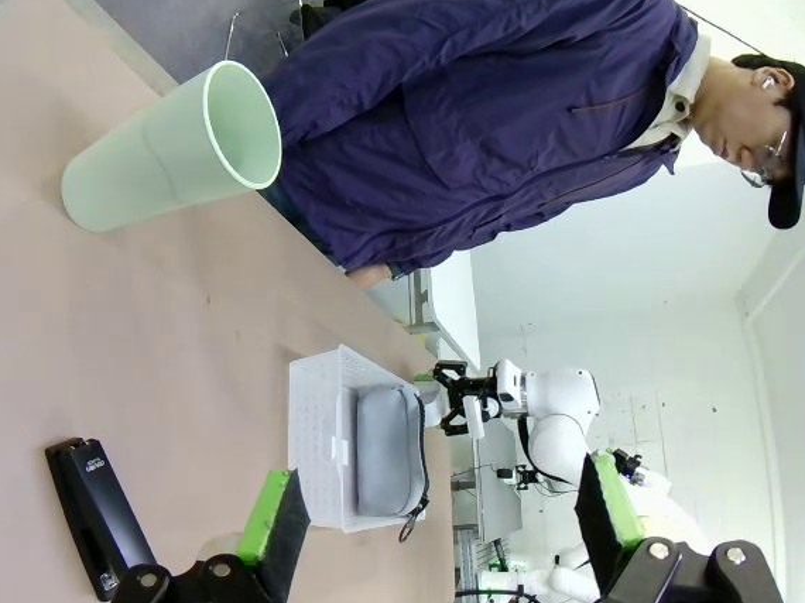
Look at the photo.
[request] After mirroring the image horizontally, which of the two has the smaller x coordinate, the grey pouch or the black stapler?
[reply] The grey pouch.
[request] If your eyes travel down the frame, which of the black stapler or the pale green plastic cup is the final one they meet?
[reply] The black stapler.
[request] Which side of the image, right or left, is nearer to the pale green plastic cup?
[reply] Left.
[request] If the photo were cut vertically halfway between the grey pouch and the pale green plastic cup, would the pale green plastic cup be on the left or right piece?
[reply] Left.
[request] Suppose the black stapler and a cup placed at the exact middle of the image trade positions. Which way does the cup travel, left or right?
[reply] Left.
